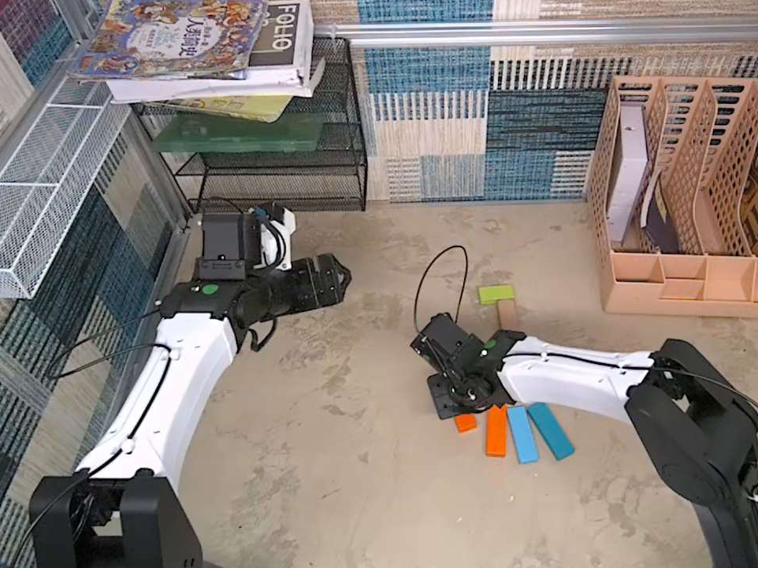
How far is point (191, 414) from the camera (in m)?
0.51
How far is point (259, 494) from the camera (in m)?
0.87
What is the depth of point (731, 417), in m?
0.55
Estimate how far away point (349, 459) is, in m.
0.91
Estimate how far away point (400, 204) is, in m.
1.27
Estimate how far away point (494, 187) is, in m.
1.25
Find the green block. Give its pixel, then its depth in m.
(489, 295), 1.088 m
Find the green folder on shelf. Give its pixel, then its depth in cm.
(184, 131), 101.2 cm
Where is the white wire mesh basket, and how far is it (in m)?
(10, 243), 0.720 m
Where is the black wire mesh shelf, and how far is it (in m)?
(321, 179), 1.214 m
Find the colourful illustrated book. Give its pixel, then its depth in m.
(179, 38), 0.826 m
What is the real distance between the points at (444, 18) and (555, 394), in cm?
63.2
